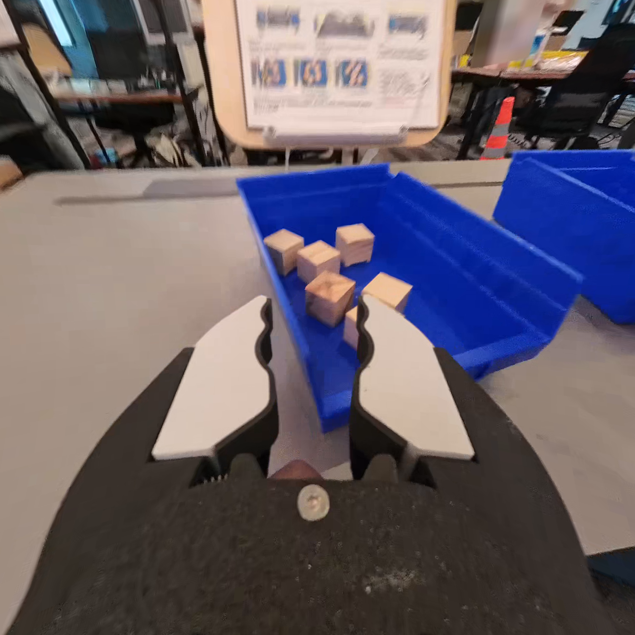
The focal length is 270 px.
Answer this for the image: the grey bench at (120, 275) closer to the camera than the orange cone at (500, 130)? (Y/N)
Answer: Y.
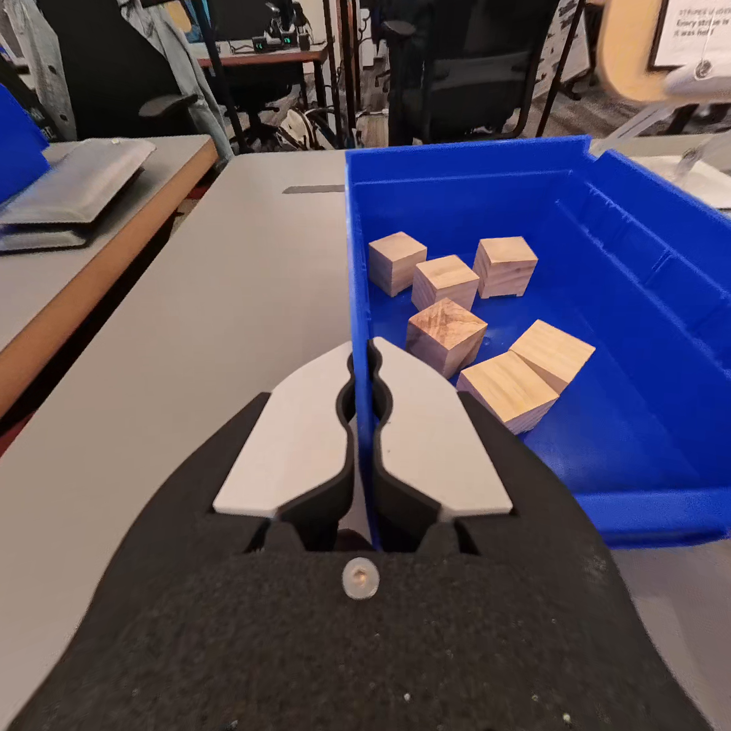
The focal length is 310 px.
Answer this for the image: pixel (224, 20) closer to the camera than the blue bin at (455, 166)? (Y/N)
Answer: N.
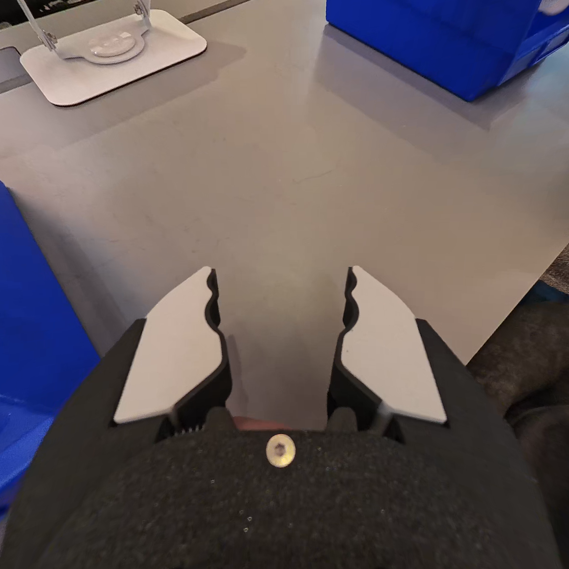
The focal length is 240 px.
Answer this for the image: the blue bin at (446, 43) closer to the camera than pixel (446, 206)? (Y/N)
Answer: N.
